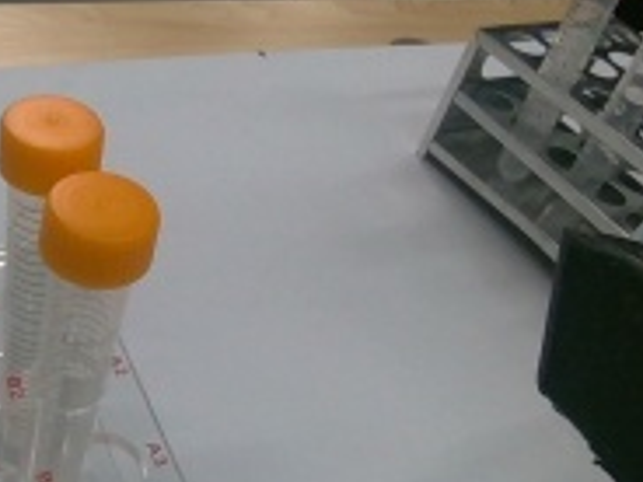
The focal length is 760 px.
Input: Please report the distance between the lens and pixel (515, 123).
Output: About 14.7 inches from the camera.
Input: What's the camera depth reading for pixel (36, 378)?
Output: Around 6.1 inches.
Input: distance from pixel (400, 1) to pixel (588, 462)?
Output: Somewhere around 16.7 inches.
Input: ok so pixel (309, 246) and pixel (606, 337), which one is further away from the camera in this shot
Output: The more distant is pixel (309, 246).
